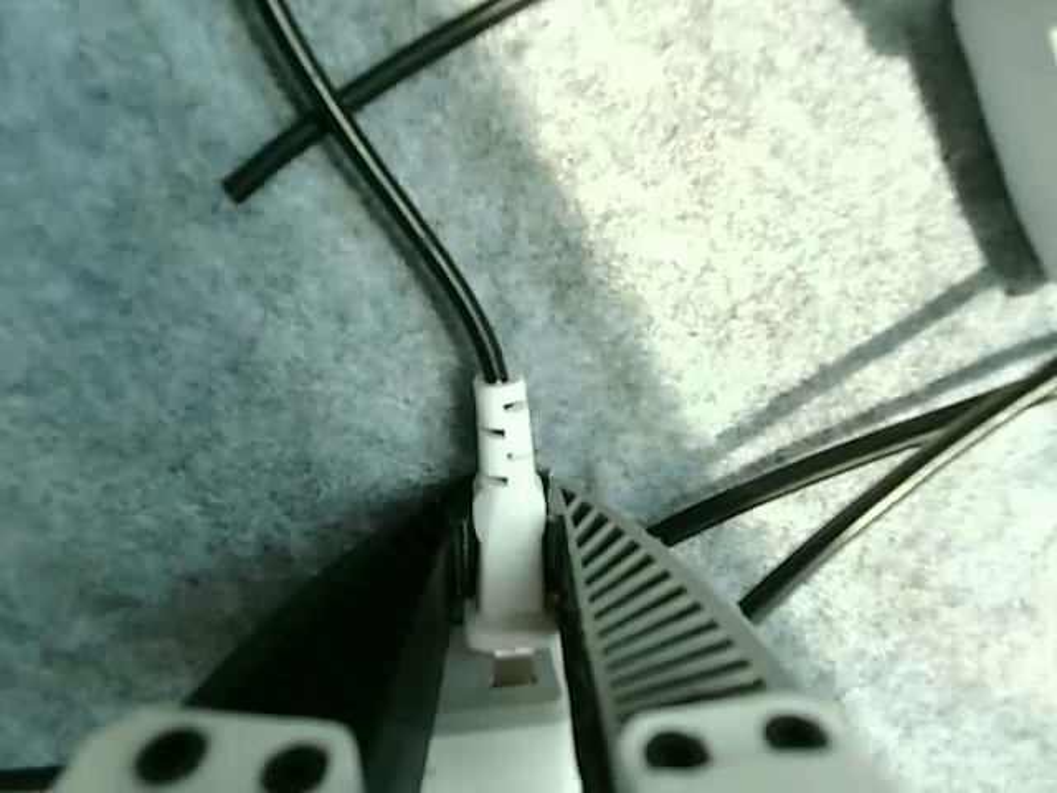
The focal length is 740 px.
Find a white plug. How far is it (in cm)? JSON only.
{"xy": [507, 618], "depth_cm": 12.3}
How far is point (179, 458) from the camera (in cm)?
12.1
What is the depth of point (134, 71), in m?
0.10
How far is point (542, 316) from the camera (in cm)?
11.8
